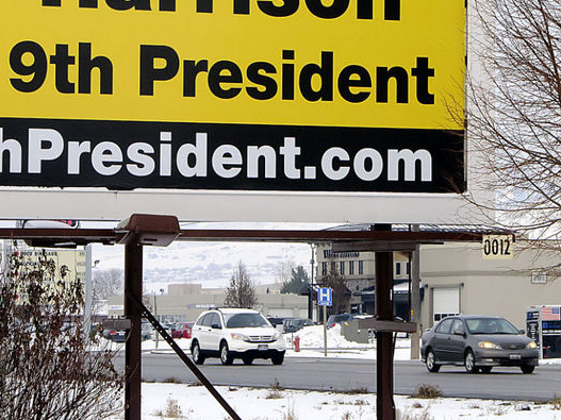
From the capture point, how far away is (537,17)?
35.8 feet

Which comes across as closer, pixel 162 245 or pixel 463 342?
pixel 162 245

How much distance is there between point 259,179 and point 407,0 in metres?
1.87

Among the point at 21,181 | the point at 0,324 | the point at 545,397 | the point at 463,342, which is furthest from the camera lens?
the point at 463,342

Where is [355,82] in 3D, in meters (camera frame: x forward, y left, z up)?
(10.48, -0.59, 1.00)

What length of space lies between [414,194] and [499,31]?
5.26 ft

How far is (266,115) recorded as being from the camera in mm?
10351

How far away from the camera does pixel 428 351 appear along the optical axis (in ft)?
110

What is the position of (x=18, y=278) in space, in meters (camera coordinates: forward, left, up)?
(8.89, 1.72, -0.45)

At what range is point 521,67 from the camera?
1086 cm

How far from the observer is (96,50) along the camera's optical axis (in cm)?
1008

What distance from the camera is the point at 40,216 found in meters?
10.1

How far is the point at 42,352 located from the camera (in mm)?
8548

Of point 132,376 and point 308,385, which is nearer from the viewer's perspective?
point 132,376

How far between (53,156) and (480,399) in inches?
583

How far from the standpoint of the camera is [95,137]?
398 inches

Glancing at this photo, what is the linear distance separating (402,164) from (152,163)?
1980mm

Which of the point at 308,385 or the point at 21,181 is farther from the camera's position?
the point at 308,385

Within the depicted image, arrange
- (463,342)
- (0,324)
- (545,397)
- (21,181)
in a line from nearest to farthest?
1. (0,324)
2. (21,181)
3. (545,397)
4. (463,342)

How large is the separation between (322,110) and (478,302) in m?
50.3

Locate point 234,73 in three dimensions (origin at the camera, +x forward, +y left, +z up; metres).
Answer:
(10.29, 0.35, 1.05)

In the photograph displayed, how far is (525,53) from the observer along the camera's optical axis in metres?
11.0

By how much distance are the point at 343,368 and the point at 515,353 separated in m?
5.89
